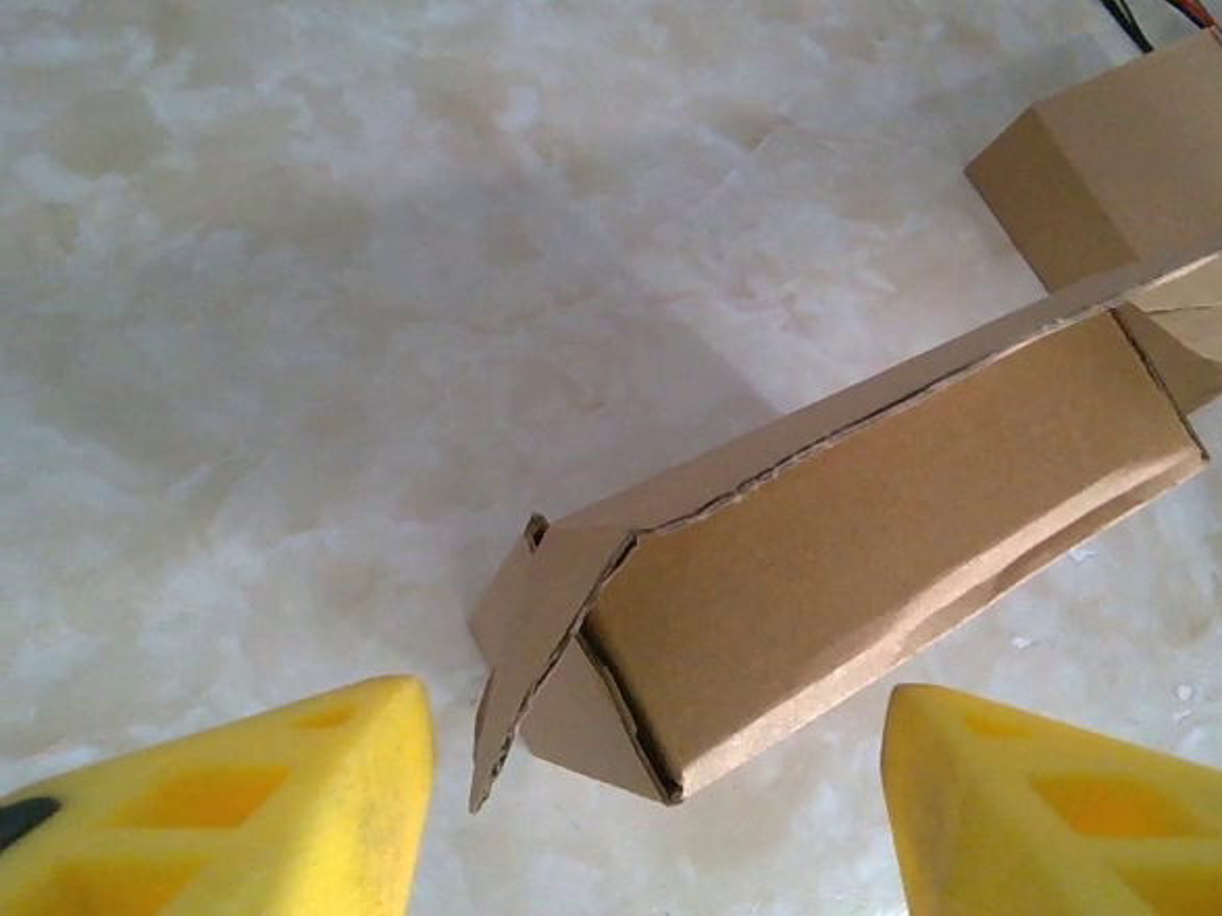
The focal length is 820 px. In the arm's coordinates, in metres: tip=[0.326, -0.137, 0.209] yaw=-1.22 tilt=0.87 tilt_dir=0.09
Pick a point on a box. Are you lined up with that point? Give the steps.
Box: at (1168, 155)
Going straight down, the gripper lands at: (479, 737)
Gap right in the image ≈ 0.288 m
Gap up in the image ≈ 0.257 m
Image right, in the arm's axes = (cos(yaw), sin(yaw)) = (cos(-1.22), sin(-1.22)) = (0.344, -0.939)
Image up, in the arm's axes = (-sin(yaw), cos(yaw)) = (0.939, 0.344)
Move = gap right × image right + gap up × image up = 0.288 × (0.344, -0.939) + 0.257 × (0.939, 0.344) = (0.340, -0.182) m
New position = tip + move = (0.326, -0.137) + (0.340, -0.182) = (0.666, -0.319) m
Distance to move = √(0.340² + (-0.182)²) = 0.386 m
Lined up (within 0.02 m)? 0.386 ≥ 0.02, so no
